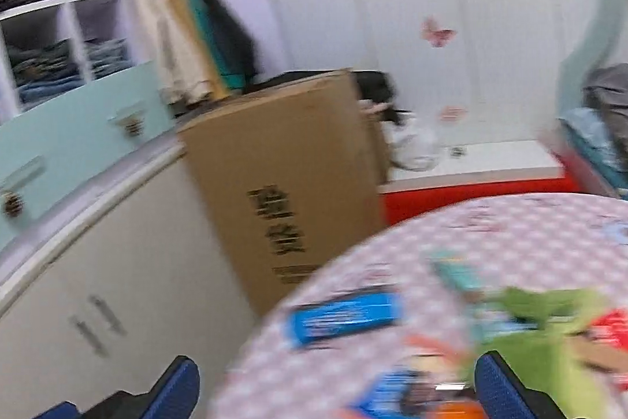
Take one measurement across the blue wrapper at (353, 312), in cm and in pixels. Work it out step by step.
Actual span ≈ 10.0 cm
Opposite edges: (286, 331), (398, 301)
Apparent span = √((398 − 286)² + (331 − 301)²) = 116 px
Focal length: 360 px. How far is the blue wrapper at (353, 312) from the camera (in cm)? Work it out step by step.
Depth = focal length × actual span ÷ apparent span = 360 × 10.0 ÷ 116 = 31.0 cm
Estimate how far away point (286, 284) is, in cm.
113.2
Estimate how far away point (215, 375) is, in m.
1.031
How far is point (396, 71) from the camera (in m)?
1.305
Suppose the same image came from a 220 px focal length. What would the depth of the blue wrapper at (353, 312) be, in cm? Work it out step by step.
Depth = focal length × actual span ÷ apparent span = 220 × 10.0 ÷ 116 = 19.0 cm
